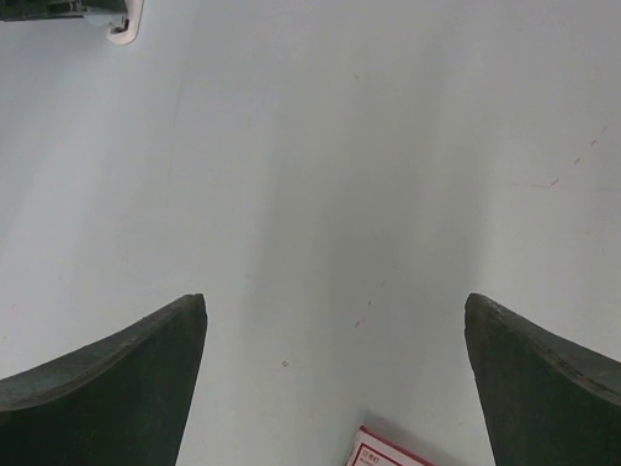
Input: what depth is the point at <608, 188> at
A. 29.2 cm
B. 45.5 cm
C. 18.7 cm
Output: A
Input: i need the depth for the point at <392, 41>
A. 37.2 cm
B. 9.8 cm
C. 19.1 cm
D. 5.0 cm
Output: A
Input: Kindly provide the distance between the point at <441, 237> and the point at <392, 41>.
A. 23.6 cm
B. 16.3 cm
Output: B
